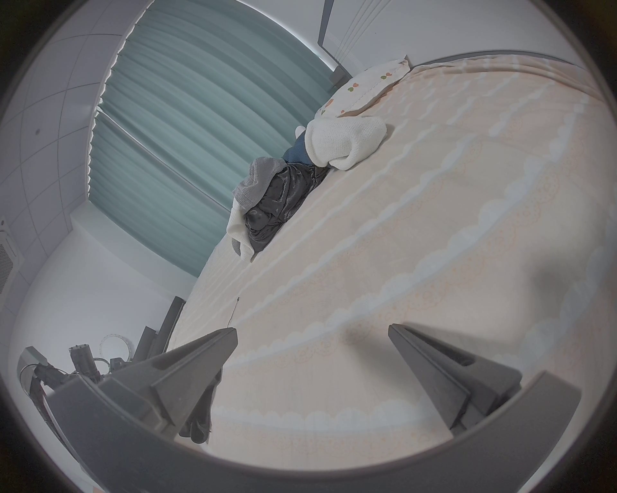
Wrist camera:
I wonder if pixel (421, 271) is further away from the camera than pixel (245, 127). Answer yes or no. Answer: No.
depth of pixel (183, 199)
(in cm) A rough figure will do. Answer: 164
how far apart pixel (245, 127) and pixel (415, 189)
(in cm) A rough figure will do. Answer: 163
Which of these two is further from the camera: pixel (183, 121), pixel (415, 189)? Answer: pixel (183, 121)
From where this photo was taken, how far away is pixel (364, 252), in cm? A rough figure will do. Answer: 15
